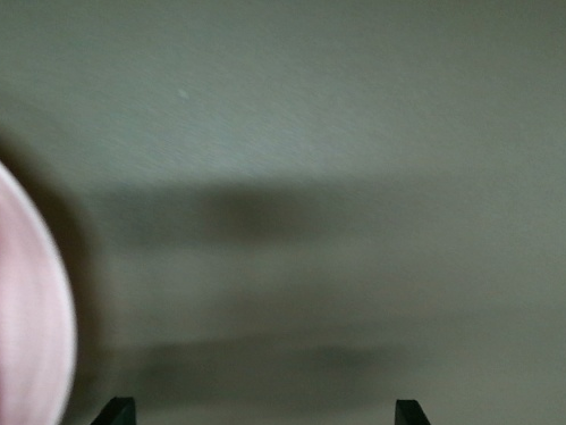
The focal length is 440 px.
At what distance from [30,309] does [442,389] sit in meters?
0.197

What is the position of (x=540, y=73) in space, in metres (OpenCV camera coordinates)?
(0.122, -0.065, 0.207)

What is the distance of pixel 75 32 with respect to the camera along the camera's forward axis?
188 mm

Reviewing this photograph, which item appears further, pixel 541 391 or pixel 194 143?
pixel 541 391

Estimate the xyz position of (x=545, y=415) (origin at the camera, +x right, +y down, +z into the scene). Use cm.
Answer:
(14.0, 10.8, 22.2)

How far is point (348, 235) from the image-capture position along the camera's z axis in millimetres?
205

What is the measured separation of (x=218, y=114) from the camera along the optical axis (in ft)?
0.643

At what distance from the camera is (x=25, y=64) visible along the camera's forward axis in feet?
0.614

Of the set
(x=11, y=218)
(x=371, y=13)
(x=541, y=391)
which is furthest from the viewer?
(x=541, y=391)

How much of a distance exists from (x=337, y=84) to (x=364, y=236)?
7.0cm

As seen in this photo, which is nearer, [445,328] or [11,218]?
[11,218]

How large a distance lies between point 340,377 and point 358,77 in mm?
142

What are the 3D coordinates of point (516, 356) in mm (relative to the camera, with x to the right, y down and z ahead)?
(120, 74, 218)

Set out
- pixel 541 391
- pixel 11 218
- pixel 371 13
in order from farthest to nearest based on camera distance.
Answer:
1. pixel 541 391
2. pixel 371 13
3. pixel 11 218

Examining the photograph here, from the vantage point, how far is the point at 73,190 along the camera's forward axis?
0.630 feet

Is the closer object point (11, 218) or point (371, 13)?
point (11, 218)

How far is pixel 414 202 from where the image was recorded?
20.7 cm

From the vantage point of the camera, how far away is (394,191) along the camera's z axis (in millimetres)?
205

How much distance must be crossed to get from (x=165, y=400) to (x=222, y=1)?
7.12 inches

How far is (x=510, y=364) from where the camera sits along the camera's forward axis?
218 millimetres

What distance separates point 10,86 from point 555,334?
280 millimetres

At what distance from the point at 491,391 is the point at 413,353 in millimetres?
49

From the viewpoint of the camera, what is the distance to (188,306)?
201 millimetres
